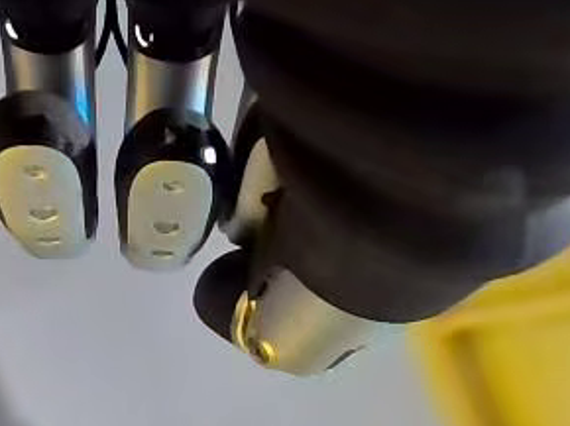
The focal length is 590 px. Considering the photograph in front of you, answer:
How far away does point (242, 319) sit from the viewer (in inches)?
4.42

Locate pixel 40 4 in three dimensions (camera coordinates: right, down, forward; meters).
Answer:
(-0.038, -0.032, 0.091)

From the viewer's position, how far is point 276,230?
0.311 feet

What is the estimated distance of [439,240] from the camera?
0.235 ft

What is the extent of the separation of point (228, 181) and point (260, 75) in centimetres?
3.6

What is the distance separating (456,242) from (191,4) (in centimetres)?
4.6

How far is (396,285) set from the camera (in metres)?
0.079

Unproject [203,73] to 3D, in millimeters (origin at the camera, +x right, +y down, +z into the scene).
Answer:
(-14, -24, 103)

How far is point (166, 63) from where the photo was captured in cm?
9.8

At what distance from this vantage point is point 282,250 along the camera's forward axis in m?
0.094

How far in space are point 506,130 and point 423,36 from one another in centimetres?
1.2

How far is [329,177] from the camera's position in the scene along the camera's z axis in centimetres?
7.4

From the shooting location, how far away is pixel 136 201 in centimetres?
10.3

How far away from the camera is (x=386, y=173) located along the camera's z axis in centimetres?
6.7

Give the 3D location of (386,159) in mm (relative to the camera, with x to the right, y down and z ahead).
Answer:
(10, -5, 65)
